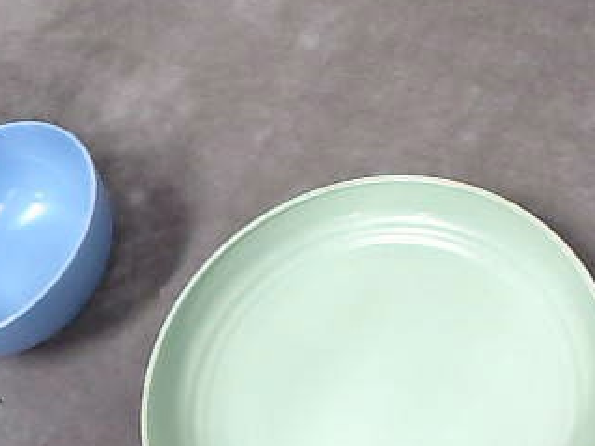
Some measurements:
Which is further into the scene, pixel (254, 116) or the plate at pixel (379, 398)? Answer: pixel (254, 116)
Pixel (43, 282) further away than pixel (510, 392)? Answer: yes
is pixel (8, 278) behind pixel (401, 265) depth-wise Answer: yes
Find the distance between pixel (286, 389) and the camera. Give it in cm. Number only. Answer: 37.6
